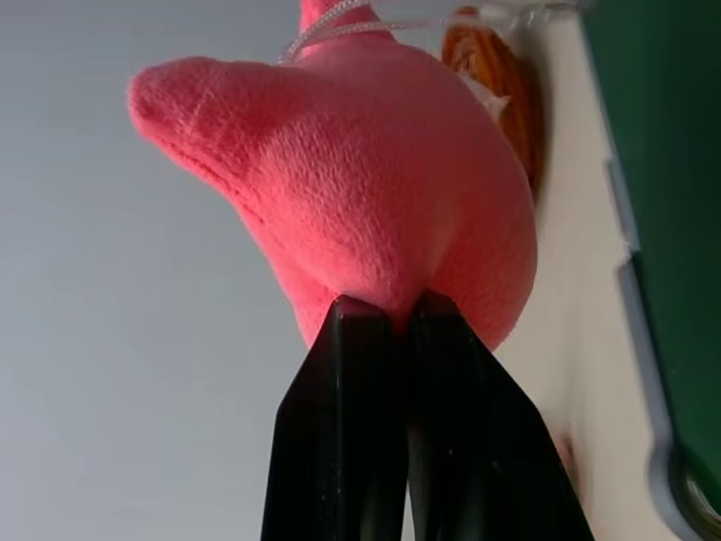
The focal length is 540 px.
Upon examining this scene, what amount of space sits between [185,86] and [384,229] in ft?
0.127

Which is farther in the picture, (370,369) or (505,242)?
(505,242)

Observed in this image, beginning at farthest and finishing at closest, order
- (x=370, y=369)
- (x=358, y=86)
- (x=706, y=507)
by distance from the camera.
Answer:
1. (x=706, y=507)
2. (x=358, y=86)
3. (x=370, y=369)

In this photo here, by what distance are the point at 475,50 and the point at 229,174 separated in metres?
0.419

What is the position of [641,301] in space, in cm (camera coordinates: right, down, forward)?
(9.5, 1.0, 18.5)

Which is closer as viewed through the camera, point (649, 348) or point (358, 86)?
point (358, 86)

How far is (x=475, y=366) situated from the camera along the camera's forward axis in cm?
7.2

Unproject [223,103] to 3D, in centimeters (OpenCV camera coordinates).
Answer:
(-2.1, -2.6, 8.3)

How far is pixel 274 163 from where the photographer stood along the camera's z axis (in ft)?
0.277

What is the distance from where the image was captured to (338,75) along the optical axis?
9.6cm

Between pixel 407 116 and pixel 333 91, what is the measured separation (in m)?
0.013

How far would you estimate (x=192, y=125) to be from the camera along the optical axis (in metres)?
0.082

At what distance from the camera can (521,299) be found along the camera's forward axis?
12.2cm

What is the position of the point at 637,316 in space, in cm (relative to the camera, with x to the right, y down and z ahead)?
(9.4, 1.6, 18.6)

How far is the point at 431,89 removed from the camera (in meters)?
0.105

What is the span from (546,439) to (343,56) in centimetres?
7.9

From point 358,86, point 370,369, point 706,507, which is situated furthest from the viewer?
point 706,507

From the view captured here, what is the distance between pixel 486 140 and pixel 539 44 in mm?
428

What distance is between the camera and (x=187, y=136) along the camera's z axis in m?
0.083

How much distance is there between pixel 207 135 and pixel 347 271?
31mm

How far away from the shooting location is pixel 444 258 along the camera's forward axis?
0.095 m

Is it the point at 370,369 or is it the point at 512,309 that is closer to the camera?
the point at 370,369

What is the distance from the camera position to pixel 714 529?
0.501ft
